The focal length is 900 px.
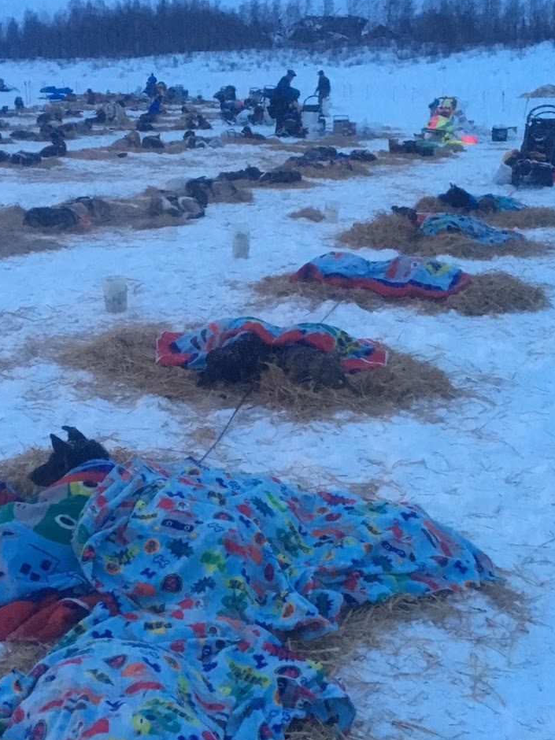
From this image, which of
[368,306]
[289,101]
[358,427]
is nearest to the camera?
[358,427]

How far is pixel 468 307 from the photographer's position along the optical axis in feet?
25.6

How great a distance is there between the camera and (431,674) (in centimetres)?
329

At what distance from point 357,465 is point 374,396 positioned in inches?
38.2

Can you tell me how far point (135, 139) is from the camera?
2002cm

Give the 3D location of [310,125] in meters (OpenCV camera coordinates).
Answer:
(0.82, -6.16, 22.75)

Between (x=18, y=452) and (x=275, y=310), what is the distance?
331cm

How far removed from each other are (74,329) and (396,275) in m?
2.88

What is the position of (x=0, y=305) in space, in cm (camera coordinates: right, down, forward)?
(-245, -57, 783)

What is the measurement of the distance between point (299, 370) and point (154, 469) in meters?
2.02

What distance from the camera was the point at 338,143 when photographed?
21.5 metres

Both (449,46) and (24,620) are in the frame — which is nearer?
(24,620)

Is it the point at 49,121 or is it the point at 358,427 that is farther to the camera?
the point at 49,121

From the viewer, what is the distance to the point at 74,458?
13.9 feet

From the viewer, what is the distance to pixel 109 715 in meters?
2.41

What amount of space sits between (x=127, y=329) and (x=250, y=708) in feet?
15.0

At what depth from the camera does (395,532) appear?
3875mm

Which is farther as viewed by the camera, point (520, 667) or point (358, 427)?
point (358, 427)

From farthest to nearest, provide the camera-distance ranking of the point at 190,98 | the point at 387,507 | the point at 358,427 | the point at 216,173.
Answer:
the point at 190,98, the point at 216,173, the point at 358,427, the point at 387,507

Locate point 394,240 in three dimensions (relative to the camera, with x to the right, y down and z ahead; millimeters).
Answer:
(1320, -1467, 10304)

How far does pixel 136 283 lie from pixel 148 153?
11573mm

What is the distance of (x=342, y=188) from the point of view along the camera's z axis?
588 inches

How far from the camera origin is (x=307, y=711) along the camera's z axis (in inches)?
115
